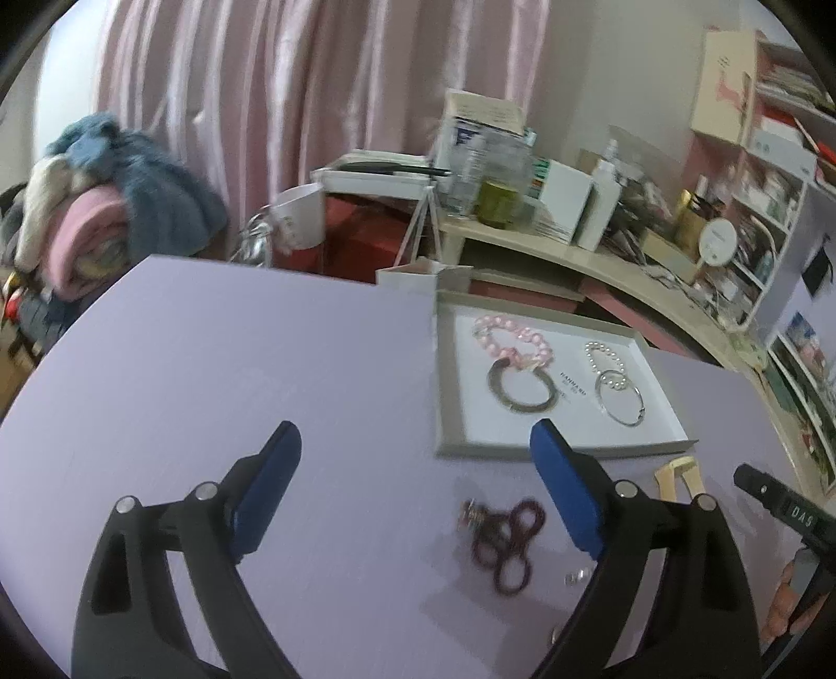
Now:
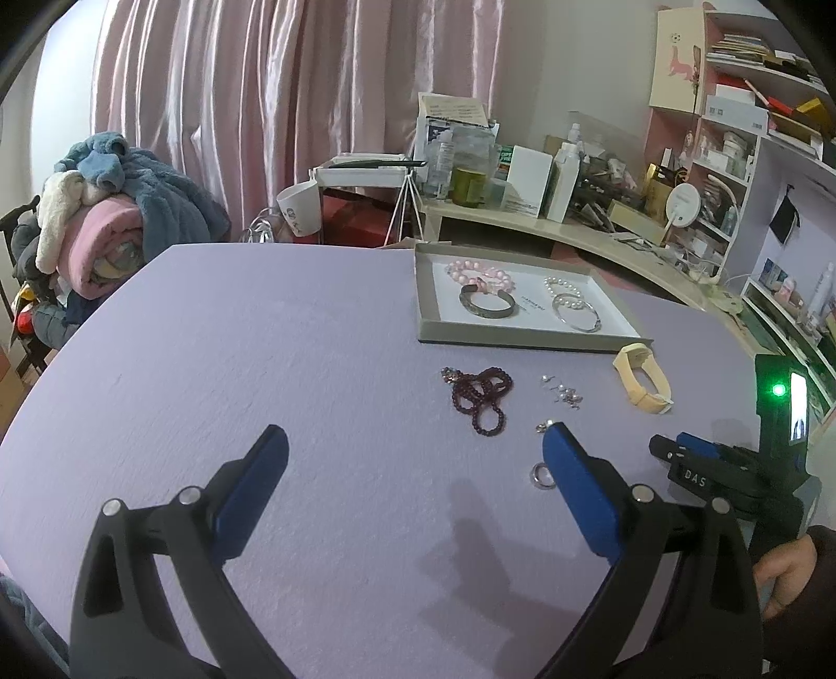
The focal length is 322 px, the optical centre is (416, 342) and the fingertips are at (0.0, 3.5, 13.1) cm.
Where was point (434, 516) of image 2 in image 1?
out of view
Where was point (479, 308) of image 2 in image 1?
[514, 403]
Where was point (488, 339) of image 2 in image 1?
[521, 452]
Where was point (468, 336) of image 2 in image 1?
[498, 451]
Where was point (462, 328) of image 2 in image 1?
[494, 447]
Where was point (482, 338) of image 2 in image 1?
[515, 456]
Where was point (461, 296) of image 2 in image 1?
[490, 377]
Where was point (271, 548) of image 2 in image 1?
out of view
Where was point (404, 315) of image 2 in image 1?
[418, 401]
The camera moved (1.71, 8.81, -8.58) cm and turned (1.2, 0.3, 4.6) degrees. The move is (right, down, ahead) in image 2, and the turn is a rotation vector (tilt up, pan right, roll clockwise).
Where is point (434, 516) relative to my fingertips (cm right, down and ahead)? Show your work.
Match in image 1: out of view, so can't triangulate
Depth by eye ~ 18.2 cm
Right of the camera ~ 1.1 cm
Down from the camera ~ 11.1 cm
From the fingertips = (right, down, depth) - fingertips = (1.1, 11.1, 18.2) - (0.0, 3.5, 13.1) = (1.1, 7.6, 5.1) cm
Would closing now pinch that exact spot? no
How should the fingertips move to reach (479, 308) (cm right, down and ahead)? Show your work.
Match in image 1: (514, 403)
Lens distortion: small
Corrected for the turn = (514, 403) rotated by (-1.2, -0.3, -4.6) degrees = (517, 402)
Parallax in y = 402 - 308 = 94 px
Pixels from centre = 402 - 342 = 60 px
Depth = (focal length * move down - pixels from centre * move ahead) / parallax = (322 * 8.81 - 60 * (-8.58)) / 94 = (2836.82 - (-514.8)) / 94 = 3351.62 / 94 = 35.7 cm
Right of the camera = (x - centre x) * depth / focal length = (479 - 416) * 35.7 / 322 = 7.0 cm
Down from the camera = (y - centre y) * depth / focal length = (308 - 342) * 35.7 / 322 = -3.8 cm
From the fingertips = (right, down, depth) - fingertips = (7.0, -3.8, 35.7) - (0.0, 3.5, 13.1) = (7.0, -7.3, 22.6) cm
Would closing now pinch that exact spot? no
